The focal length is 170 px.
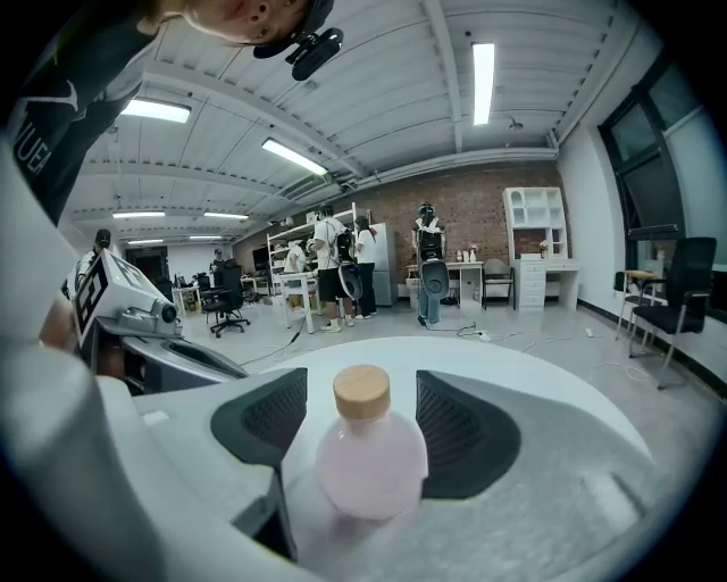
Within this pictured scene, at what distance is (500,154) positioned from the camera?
1928 millimetres

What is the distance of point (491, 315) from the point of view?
204.1 centimetres

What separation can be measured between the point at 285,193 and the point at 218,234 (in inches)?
130.46

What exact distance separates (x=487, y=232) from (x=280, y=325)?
388.6 centimetres

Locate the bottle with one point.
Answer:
(370, 455)

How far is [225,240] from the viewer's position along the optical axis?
5.177 m

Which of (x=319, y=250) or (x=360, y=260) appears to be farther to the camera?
(x=360, y=260)

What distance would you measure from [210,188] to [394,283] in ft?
14.828

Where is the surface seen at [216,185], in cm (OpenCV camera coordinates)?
(-313.6, -221.0, 278.2)

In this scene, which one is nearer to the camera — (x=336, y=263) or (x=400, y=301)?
(x=336, y=263)

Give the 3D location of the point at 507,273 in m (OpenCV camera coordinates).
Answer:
(2.409, -0.227, 2.329)

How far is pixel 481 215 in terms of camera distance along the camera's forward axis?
2569 mm

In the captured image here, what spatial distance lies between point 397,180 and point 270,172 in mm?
2589

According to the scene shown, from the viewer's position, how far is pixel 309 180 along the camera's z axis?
10.433 feet

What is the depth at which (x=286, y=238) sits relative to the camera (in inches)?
176.94

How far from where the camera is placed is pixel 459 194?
8.812ft

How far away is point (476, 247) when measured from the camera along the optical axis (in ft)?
8.839

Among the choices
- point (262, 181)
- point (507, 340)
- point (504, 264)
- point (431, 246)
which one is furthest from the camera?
point (262, 181)
